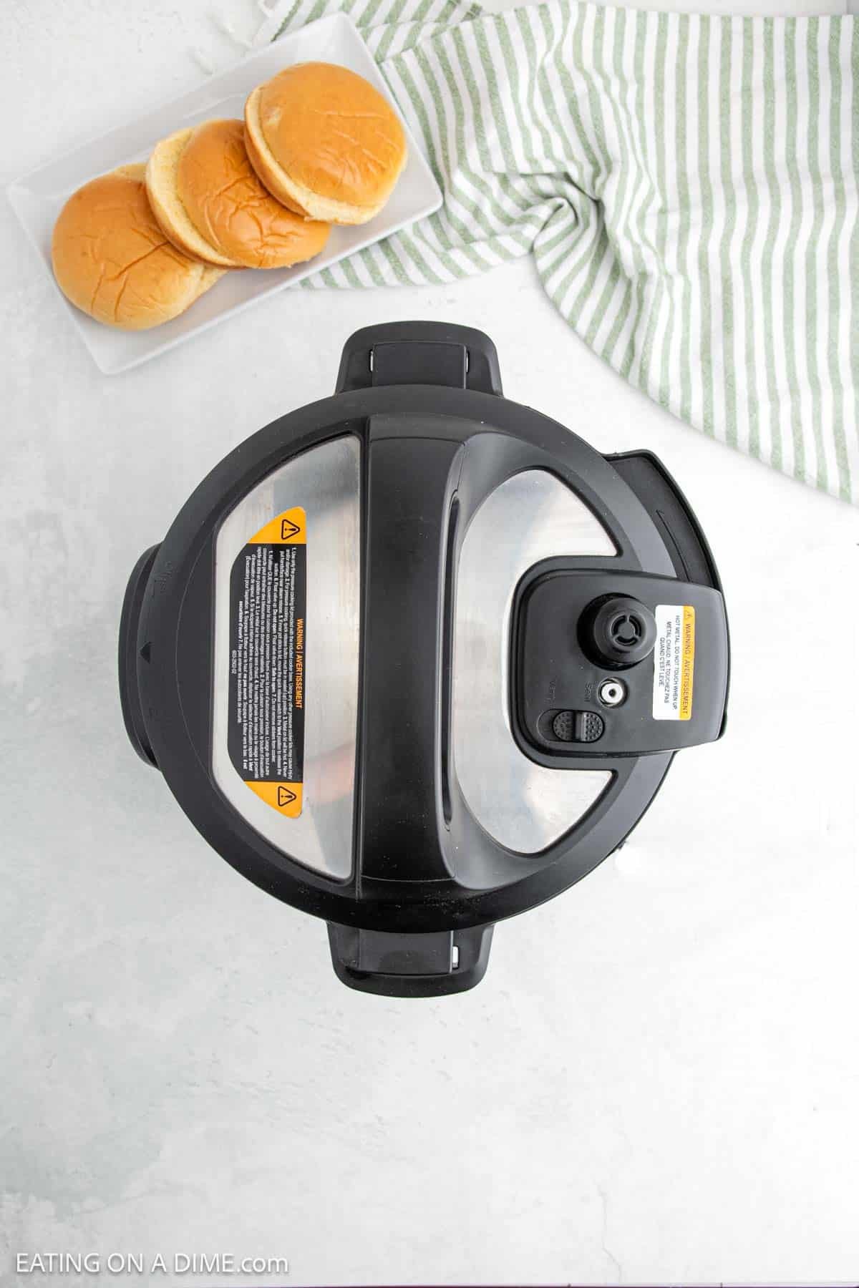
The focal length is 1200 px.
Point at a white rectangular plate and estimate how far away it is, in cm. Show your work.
Position in the image: (192, 109)
Endpoints: (49, 272), (393, 102)
Size in the image = √((393 - 49)² + (272 - 102)²) = 384 px
Actual size ≈ 24.5 cm
Depth = focal length × actual size / size in the image = 1200 × 24.5 / 384 = 76.6 cm
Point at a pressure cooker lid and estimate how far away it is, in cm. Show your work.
Position in the image: (424, 653)
Endpoints: (336, 967), (491, 344)
Size in the image = √((491 - 336)² + (967 - 344)²) = 642 px
Actual size ≈ 31.8 cm
Depth = focal length × actual size / size in the image = 1200 × 31.8 / 642 = 59.4 cm
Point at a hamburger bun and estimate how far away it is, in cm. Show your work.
Position in the image: (224, 202)
Endpoints: (154, 148), (301, 262)
Size in the image = √((301 - 154)² + (262 - 148)²) = 186 px
Actual size ≈ 10.8 cm
Depth = focal length × actual size / size in the image = 1200 × 10.8 / 186 = 69.7 cm
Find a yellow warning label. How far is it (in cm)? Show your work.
Position in the image: (268, 662)
Endpoints: (268, 804), (275, 515)
Size in the image = √((275 - 268)² + (804 - 515)²) = 289 px
Actual size ≈ 14.4 cm
Depth = focal length × actual size / size in the image = 1200 × 14.4 / 289 = 59.8 cm
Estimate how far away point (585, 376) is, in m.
0.790
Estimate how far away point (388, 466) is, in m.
0.571
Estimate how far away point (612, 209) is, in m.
0.756
